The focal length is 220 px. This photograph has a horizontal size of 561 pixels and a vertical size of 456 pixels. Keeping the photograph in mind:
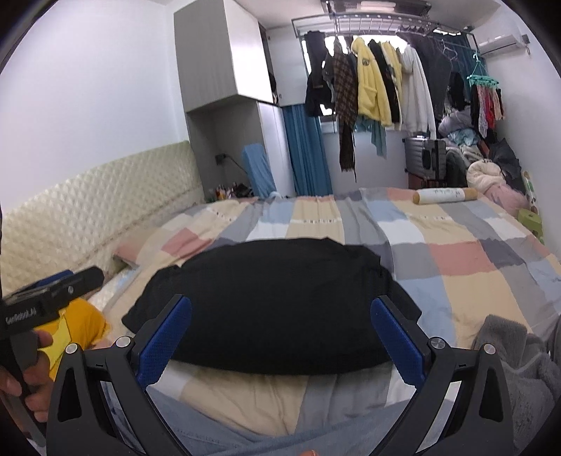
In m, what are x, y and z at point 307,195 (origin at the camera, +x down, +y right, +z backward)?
(-0.443, 0.341, -2.463)

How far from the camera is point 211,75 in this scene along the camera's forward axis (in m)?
1.127

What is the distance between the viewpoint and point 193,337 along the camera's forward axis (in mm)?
317

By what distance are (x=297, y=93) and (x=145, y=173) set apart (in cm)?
176.3

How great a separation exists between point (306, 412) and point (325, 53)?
189.9 centimetres

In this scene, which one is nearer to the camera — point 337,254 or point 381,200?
point 337,254

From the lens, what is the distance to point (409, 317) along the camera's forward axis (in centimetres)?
27.8

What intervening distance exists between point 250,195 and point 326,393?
149.5 centimetres

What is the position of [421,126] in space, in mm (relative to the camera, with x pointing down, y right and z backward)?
(-778, 1045, -1158)

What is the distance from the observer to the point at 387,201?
939 millimetres

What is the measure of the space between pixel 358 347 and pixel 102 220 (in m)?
1.085

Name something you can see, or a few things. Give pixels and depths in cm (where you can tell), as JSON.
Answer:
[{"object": "rack", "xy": [374, 24]}, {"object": "grey fleecy cloth", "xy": [519, 365]}, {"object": "white roll", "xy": [445, 195], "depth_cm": 80.4}]

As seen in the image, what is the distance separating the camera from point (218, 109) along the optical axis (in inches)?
59.78

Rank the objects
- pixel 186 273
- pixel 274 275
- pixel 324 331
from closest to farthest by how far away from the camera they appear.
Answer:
1. pixel 324 331
2. pixel 274 275
3. pixel 186 273

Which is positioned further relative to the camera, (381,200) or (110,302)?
(381,200)

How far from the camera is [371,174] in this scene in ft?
7.513

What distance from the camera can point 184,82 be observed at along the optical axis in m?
1.182

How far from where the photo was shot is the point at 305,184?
2.413 metres
